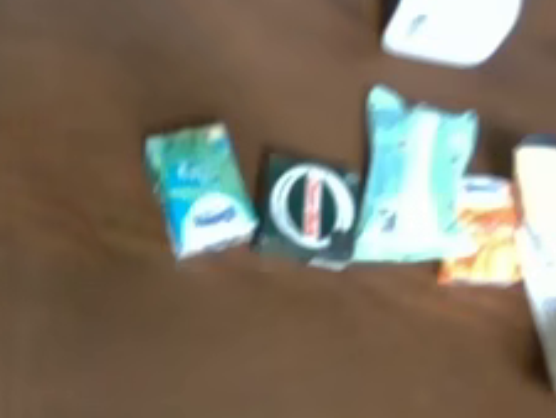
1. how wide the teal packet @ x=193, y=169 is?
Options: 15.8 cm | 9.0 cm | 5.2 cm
5.2 cm
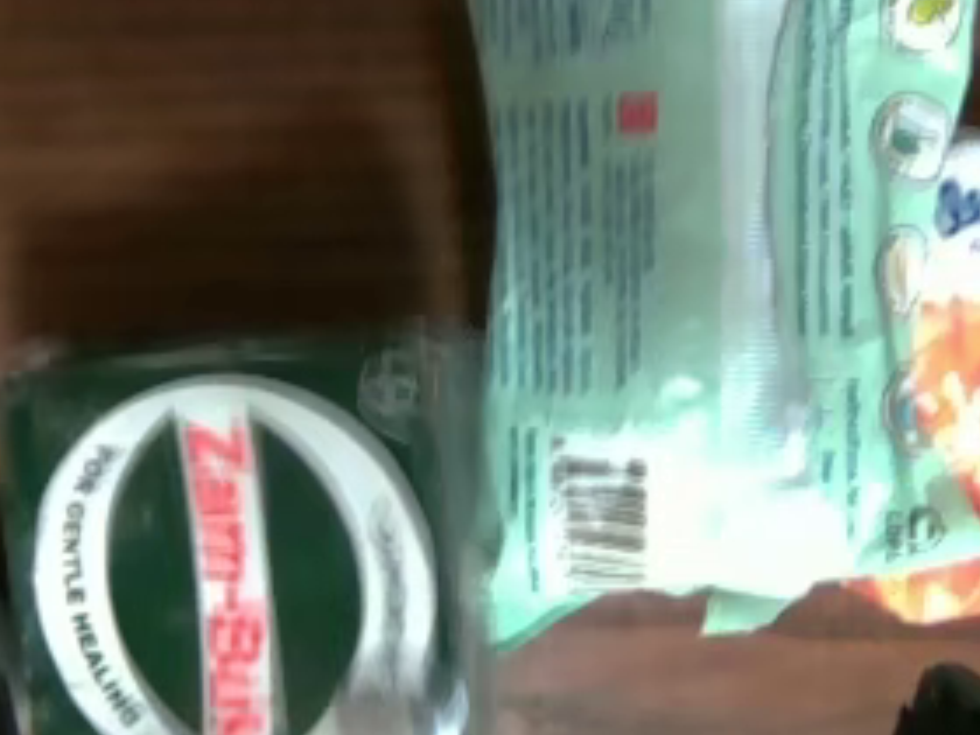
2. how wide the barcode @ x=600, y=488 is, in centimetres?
1.2 cm
